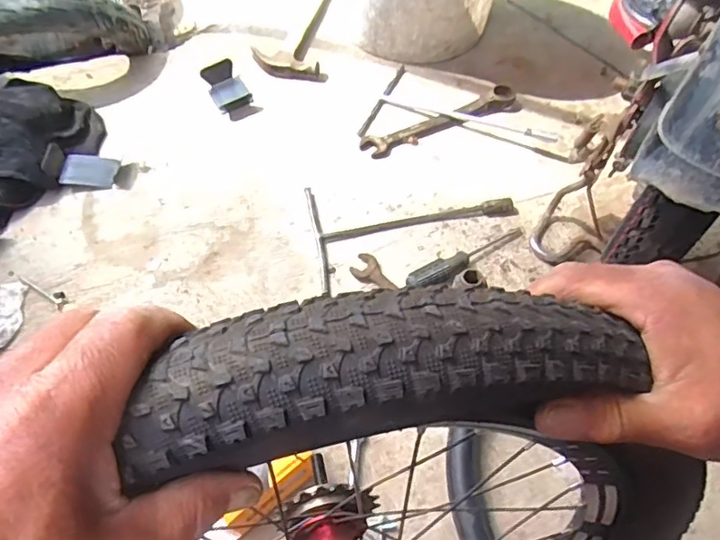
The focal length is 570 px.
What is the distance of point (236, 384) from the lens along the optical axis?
0.622 feet

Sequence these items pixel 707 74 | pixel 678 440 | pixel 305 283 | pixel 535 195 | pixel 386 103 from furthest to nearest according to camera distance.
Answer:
1. pixel 386 103
2. pixel 535 195
3. pixel 305 283
4. pixel 707 74
5. pixel 678 440

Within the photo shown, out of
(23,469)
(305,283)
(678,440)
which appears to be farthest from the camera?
(305,283)

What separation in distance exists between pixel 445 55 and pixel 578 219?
389 millimetres

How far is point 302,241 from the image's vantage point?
2.597ft

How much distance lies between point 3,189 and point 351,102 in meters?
0.563

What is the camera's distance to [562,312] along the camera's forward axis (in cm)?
23.2

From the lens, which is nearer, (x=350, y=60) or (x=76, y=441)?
(x=76, y=441)

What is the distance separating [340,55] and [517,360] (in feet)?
3.049

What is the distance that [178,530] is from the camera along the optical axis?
0.193 m

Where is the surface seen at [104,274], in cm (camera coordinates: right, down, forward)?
(-36.2, 0.7, 80.0)

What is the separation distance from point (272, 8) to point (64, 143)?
1.647ft

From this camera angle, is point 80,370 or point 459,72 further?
point 459,72

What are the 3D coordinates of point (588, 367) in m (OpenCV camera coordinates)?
(0.091, 0.039, 0.225)

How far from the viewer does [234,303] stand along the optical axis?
0.746 m

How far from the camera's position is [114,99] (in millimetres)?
1041

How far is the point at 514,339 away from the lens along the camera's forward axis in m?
0.213

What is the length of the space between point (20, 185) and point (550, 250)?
2.622 ft

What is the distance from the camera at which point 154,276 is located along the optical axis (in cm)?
79.4

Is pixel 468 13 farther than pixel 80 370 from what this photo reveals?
Yes

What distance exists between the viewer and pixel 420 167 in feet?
2.897

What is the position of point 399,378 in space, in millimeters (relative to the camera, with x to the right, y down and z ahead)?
(14, 38, 196)

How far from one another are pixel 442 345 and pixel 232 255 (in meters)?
0.634
